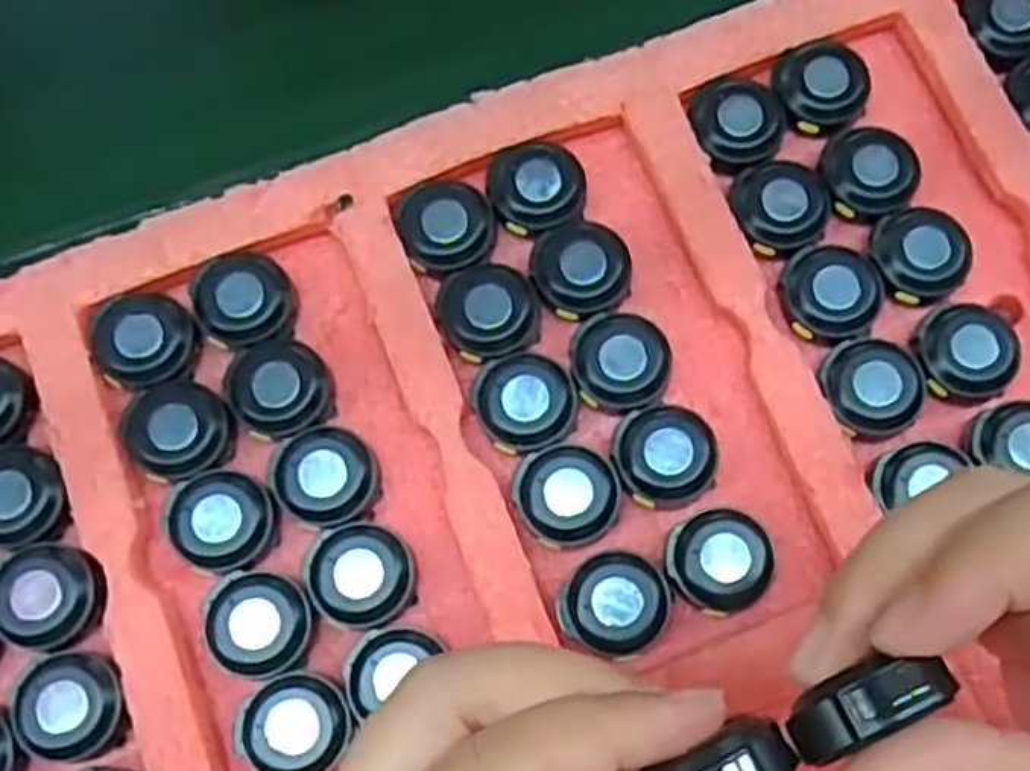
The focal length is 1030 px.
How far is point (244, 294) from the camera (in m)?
0.31
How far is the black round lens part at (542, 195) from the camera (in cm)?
32.0
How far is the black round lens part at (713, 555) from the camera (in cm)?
28.9
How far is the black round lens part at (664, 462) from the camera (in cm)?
30.0
